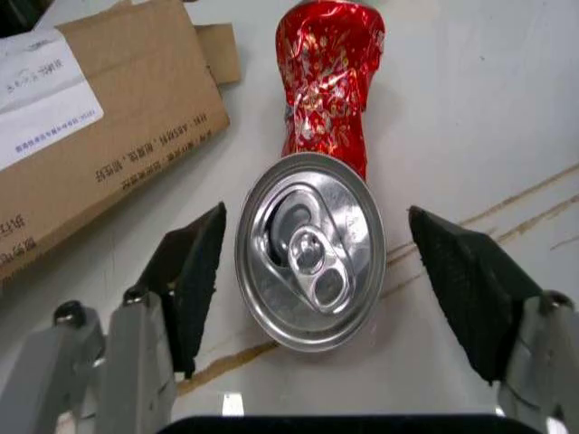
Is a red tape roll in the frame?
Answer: No.
Point to a crushed red can, then give the depth in m.
Answer: column 315, row 217, 0.10m
Is point column 104, row 285 or is point column 312, row 214 the farther one from the camera?
Answer: point column 104, row 285
